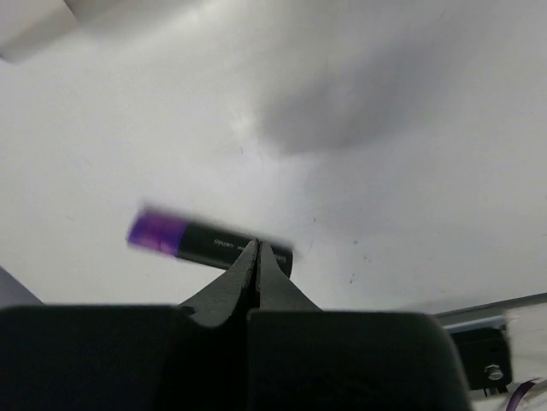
Find the depth of the spot at <205, 156>. In centimetres, please.
Approximately 20.0 centimetres
depth from camera for the spot at <336, 365>
In centimetres, please.
Approximately 3.0 centimetres
Let me know how far beyond the spot at <451, 128> the spot at <92, 229> sits along the viewing direction. In centimetres, please.
Approximately 6.1 centimetres
